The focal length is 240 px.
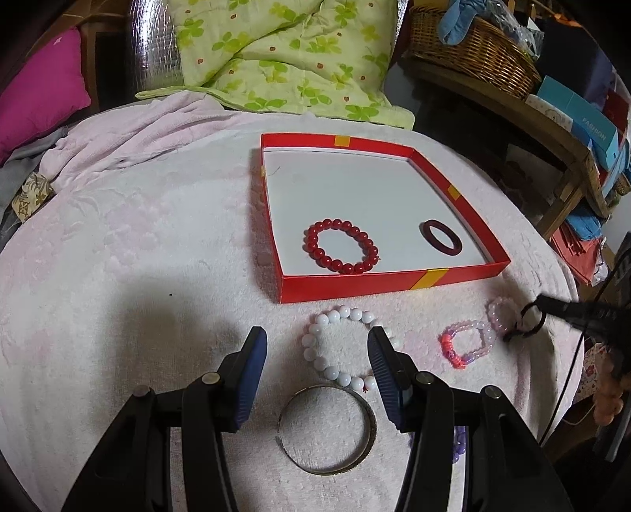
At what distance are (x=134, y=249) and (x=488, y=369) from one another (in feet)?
1.150

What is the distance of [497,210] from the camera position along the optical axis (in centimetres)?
37.3

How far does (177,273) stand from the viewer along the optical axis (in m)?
0.184

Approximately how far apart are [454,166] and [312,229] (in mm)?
462

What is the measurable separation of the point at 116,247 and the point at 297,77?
691 mm

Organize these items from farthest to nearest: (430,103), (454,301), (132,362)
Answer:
(430,103)
(454,301)
(132,362)

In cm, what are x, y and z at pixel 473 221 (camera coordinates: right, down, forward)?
(21.6, -6.7, 27.3)

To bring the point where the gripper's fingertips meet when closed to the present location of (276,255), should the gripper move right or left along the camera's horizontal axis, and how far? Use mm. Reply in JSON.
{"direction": "left", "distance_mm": 27}

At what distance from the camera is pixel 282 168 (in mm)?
291

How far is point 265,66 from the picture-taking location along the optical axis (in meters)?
0.535

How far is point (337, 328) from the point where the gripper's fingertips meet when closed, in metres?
0.046

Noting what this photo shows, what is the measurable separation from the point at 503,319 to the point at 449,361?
10.2 cm

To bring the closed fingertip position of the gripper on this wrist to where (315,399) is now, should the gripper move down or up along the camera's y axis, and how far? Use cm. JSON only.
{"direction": "down", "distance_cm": 4.8}

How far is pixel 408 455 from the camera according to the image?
0.119 meters

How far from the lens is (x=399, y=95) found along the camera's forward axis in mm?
812

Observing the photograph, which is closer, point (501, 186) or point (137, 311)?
point (137, 311)

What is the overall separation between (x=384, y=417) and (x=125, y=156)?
21.06 inches

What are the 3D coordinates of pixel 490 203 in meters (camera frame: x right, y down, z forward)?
(0.352, -0.136, 0.381)

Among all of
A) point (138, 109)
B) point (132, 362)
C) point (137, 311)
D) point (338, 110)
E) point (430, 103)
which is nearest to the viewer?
point (132, 362)

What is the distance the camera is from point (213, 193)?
253 mm

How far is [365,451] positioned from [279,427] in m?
0.057

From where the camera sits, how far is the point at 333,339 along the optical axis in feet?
0.546

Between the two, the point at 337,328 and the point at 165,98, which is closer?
the point at 337,328

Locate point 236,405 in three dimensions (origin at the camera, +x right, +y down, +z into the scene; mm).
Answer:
(-26, 44, 68)

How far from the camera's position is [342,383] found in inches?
5.85

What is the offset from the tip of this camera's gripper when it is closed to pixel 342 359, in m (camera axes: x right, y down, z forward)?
(0.019, 0.027, 0.029)
